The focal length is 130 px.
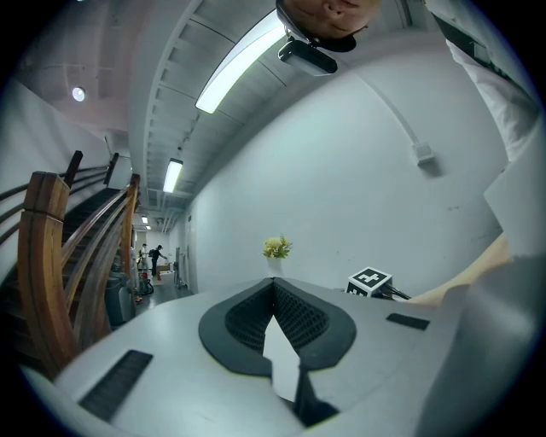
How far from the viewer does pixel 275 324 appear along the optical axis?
39.3 cm

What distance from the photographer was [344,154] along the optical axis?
62.6cm

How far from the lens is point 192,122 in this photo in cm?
129.8

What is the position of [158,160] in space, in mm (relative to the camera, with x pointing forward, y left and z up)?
(1794, 2110, 1039)

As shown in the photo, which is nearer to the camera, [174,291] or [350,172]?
[350,172]

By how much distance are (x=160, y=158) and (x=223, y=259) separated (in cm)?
213.7

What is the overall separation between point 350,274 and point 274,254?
15.59 inches

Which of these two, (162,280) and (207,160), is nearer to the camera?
(207,160)

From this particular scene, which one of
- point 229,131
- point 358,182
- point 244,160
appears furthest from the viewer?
point 229,131

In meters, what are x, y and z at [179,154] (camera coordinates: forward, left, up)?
(1.799, 1.600, 1.086)

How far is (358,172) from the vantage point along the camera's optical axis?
22.46 inches

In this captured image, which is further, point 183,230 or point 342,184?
point 183,230

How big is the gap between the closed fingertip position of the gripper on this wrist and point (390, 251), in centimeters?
61.7

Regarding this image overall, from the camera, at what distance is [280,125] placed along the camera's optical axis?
1.01m

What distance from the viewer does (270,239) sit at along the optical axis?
64.5cm

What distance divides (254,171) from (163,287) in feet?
13.94

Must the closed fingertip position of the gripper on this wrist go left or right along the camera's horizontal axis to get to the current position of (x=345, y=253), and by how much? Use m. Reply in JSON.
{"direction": "right", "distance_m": 0.357}

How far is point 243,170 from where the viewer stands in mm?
1331

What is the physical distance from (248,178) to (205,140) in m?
1.18

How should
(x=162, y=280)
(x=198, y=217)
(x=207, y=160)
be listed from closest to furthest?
(x=207, y=160), (x=198, y=217), (x=162, y=280)

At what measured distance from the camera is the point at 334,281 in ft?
1.98

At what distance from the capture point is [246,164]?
4.307ft

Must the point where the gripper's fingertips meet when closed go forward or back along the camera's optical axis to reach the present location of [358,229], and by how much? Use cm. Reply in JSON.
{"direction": "forward", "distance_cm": 44.5}

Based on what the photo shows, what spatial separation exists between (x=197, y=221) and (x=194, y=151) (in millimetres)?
1356

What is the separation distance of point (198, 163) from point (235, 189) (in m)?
1.45

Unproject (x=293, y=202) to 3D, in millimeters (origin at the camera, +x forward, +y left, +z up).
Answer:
(840, -140, 95)

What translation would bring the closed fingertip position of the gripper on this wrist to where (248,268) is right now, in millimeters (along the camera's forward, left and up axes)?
(1007, 227, -416)
